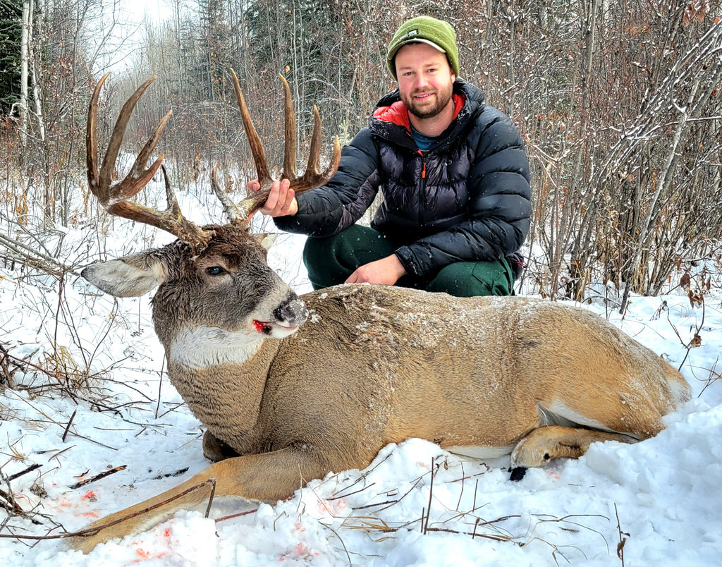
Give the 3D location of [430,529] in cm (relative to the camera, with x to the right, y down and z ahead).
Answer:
(26, 91, 210)

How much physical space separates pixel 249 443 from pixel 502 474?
4.03 ft

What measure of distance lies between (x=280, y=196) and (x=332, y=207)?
1.02 meters

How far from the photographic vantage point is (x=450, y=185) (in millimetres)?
4102

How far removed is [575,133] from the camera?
19.6ft

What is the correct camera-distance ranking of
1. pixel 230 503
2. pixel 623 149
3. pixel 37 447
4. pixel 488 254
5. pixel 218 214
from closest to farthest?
pixel 230 503, pixel 37 447, pixel 488 254, pixel 623 149, pixel 218 214

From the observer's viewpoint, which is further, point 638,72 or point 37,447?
point 638,72

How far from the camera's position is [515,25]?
6.74 m

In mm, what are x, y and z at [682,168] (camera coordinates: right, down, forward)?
(3254, -1165, 5770)

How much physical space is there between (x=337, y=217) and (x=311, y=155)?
117 cm

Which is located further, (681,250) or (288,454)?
(681,250)

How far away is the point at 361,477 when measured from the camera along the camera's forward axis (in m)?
2.57

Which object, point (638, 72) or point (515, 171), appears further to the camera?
point (638, 72)

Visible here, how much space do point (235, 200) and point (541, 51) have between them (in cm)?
755

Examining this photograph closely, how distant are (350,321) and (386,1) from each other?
22.4 feet

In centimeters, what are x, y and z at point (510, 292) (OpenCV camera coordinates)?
(109, 6, 413)

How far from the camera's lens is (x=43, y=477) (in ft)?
8.73

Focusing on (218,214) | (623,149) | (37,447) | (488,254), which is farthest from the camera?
(218,214)

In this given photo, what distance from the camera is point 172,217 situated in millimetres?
2635

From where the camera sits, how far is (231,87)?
1872 cm

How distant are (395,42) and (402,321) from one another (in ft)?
7.47

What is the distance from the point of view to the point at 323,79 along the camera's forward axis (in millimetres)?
18141

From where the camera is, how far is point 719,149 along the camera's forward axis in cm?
530
